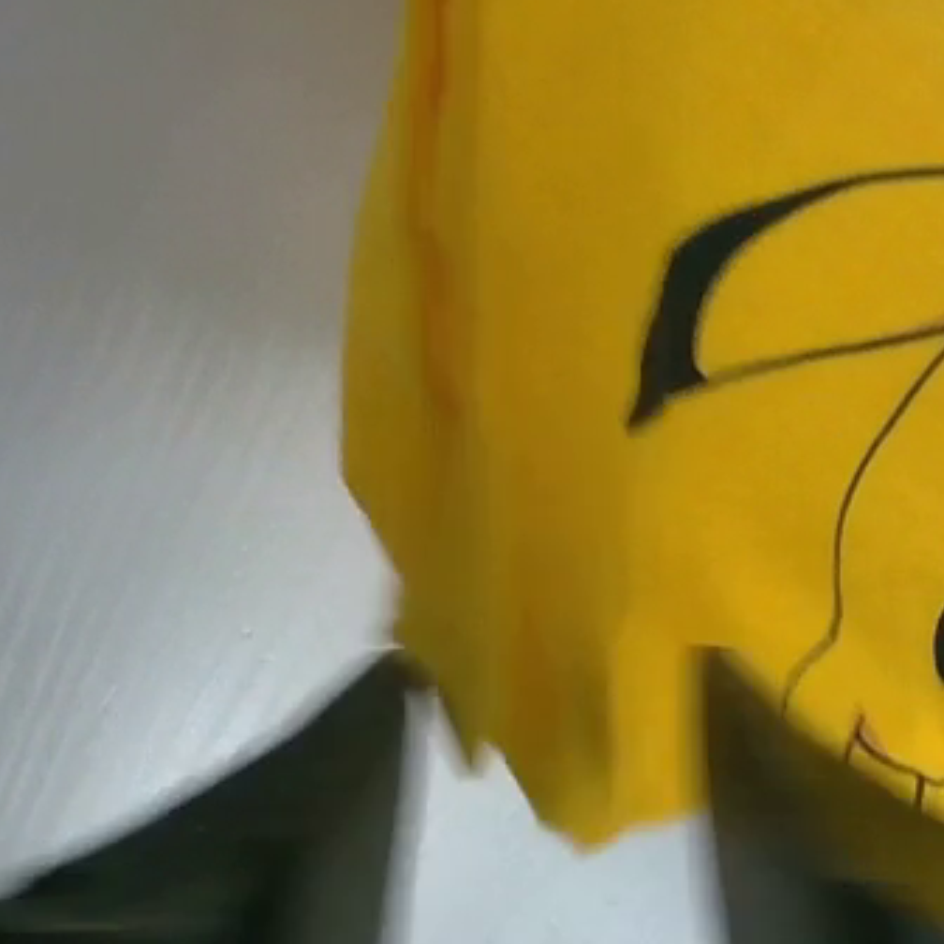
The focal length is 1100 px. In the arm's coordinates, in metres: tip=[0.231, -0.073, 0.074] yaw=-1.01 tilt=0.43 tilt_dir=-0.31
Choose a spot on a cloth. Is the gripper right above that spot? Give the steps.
Cloth: at (894, 259)
Where the gripper would land: (490, 556)
Error right in the image ≈ 0.084 m
Error up in the image ≈ 0.029 m
Image right, in the arm's axes = (cos(yaw), sin(yaw)) = (cos(-1.01), sin(-1.01)) = (0.532, -0.847)
Image up, in the arm's axes = (-sin(yaw), cos(yaw)) = (0.847, 0.532)
Move = error right × image right + error up × image up = 0.084 × (0.532, -0.847) + 0.029 × (0.847, 0.532) = (0.069, -0.056) m
New position = tip + move = (0.231, -0.073) + (0.069, -0.056) = (0.300, -0.129) m
Length of the move = √(0.069² + (-0.056)²) = 0.089 m
Lined up (within 0.02 m)? 0.089 ≥ 0.02, so no
